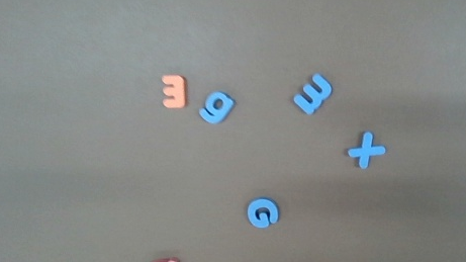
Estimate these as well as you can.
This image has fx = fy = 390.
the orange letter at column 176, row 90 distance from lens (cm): 39.4
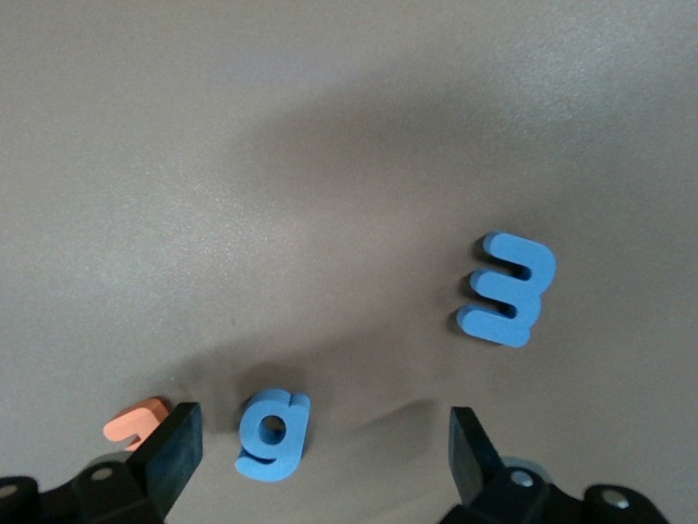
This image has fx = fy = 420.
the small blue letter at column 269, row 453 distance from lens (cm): 15.2
